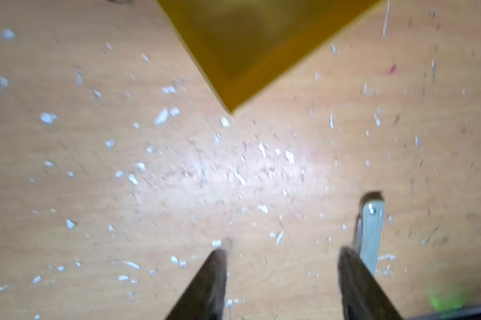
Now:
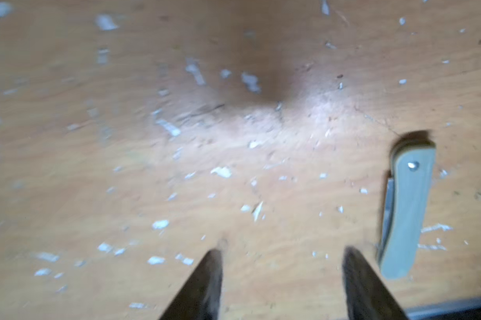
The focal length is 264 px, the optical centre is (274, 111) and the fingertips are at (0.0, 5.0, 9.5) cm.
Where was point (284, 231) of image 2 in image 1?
[293, 254]
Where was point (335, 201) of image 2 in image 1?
[326, 233]
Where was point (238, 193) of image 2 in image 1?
[270, 223]
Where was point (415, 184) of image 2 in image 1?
[373, 223]
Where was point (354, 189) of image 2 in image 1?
[338, 226]
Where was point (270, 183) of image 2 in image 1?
[290, 218]
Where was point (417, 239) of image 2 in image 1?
[375, 264]
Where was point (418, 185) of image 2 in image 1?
[375, 224]
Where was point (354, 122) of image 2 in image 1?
[341, 183]
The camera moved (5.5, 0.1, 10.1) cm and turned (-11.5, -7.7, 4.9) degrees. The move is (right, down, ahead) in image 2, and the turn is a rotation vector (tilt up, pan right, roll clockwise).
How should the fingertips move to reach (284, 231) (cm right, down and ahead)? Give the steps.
Same point in image 1: (293, 254)
Lens distortion: small
With the camera's turn undone = (293, 254) rotated by (11.5, 7.7, -4.9) degrees = (336, 190)
Parallax in x = 336 - 284 = 52 px
Pixels from centre = 336 - 274 = 62 px
Depth = (focal length * move right - pixels from centre * move ahead) / parallax = (264 * 5.5 - 62 * 10.1) / 52 = (1452 - 626.2) / 52 = 825.8 / 52 = 15.9 cm
Right of the camera: about 0.6 cm
Down from the camera: about 6.7 cm
Offset = (right, down, depth) - fingertips = (0.6, 6.7, 15.9) - (0.0, 5.0, 9.5) = (0.6, 1.7, 6.4) cm
Between the fingers? no
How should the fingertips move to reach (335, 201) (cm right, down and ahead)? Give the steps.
Same point in image 1: (326, 233)
Lens distortion: small
With the camera's turn undone = (326, 233) rotated by (11.5, 7.7, -4.9) degrees = (367, 171)
Parallax in x = 367 - 335 = 32 px
Pixels from centre = 367 - 274 = 93 px
Depth = (focal length * move right - pixels from centre * move ahead) / parallax = (264 * 5.5 - 93 * 10.1) / 32 = (1452 - 939.3) / 32 = 512.7 / 32 = 16.0 cm
Right of the camera: about 3.7 cm
Down from the camera: about 5.1 cm
Offset = (right, down, depth) - fingertips = (3.7, 5.1, 16.0) - (0.0, 5.0, 9.5) = (3.7, 0.1, 6.5) cm
Between the fingers? no
